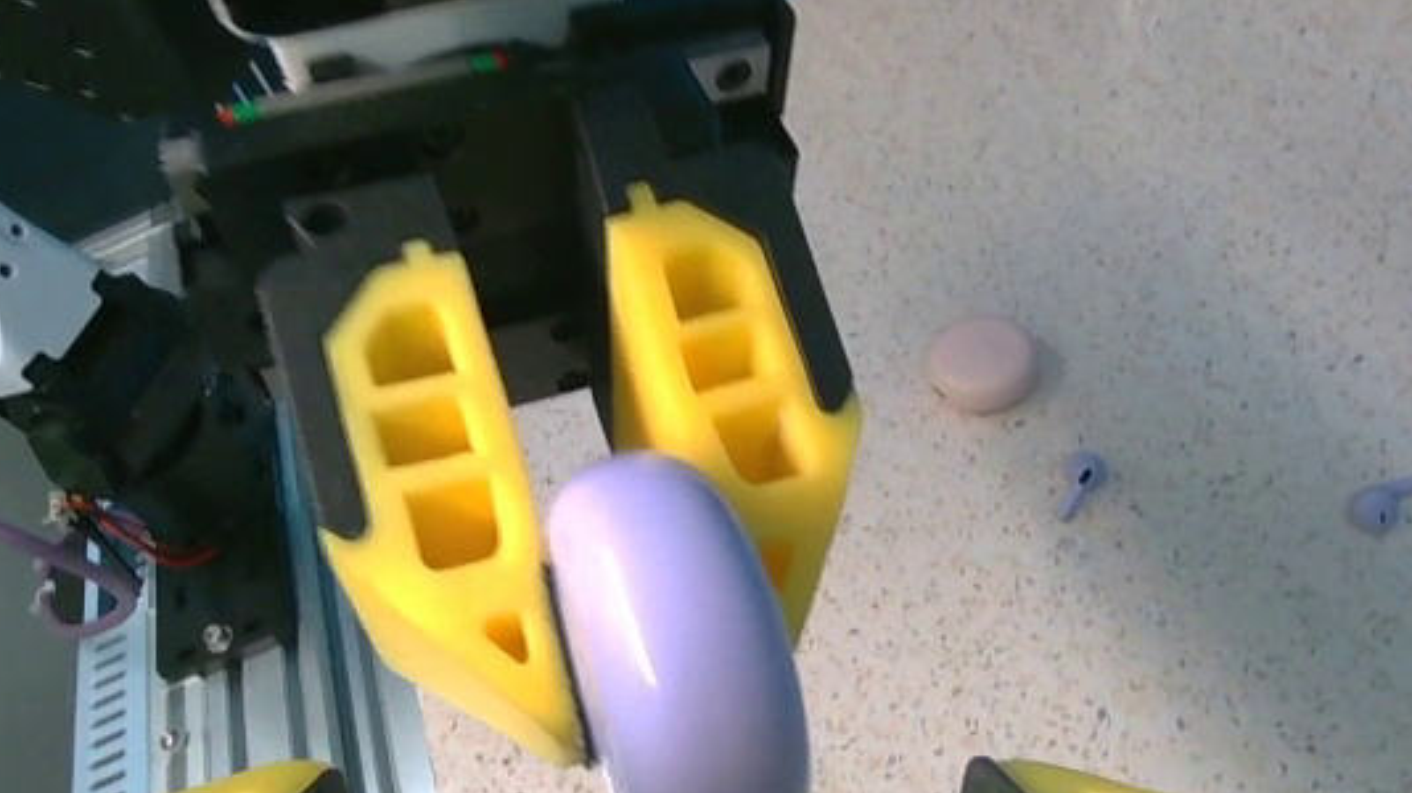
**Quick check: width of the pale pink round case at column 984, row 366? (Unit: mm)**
47 millimetres

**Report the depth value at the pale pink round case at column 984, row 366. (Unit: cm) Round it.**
47 centimetres

